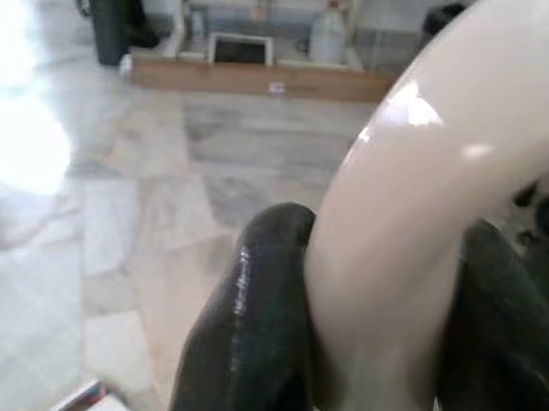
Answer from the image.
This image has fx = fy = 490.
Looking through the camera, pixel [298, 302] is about 64 millimeters away.
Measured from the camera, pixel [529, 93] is 73 millimeters away.
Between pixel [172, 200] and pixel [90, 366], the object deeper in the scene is pixel [172, 200].
